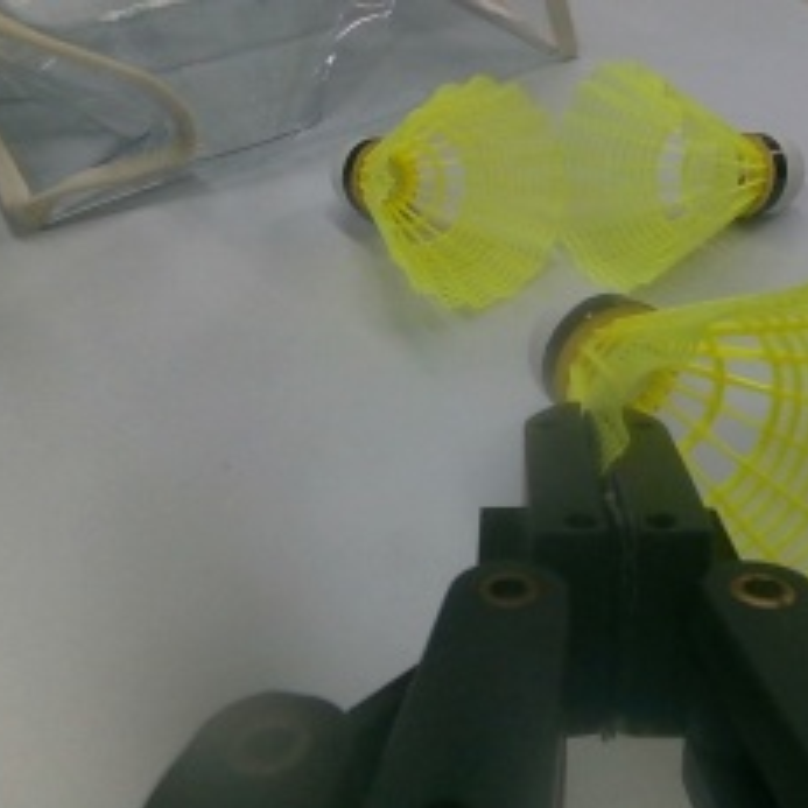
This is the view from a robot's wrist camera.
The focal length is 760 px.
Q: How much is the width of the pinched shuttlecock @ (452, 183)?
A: 6.2 cm.
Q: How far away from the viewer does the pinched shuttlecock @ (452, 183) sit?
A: 25.0 cm.
